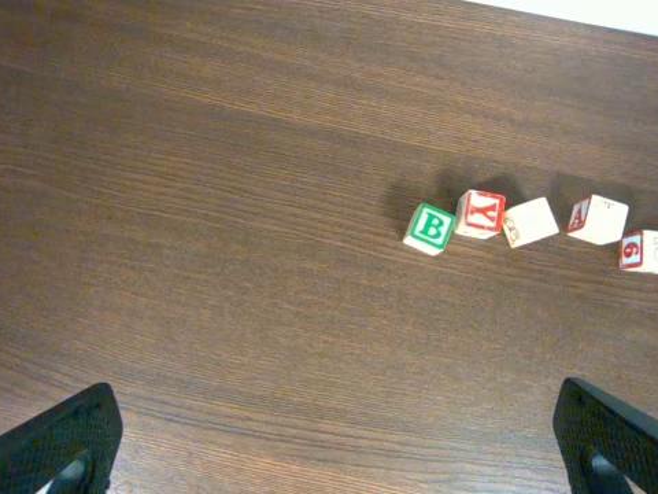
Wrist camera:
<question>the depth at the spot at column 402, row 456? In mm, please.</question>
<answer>~351 mm</answer>
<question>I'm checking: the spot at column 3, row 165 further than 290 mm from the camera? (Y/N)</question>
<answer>Y</answer>
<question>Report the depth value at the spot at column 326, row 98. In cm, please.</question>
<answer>~39.9 cm</answer>
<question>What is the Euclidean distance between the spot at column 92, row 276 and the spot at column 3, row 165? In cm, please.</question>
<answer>~13.1 cm</answer>
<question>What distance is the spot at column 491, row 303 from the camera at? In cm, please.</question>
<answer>~36.8 cm</answer>
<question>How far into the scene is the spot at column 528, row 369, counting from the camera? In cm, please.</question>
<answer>~35.9 cm</answer>
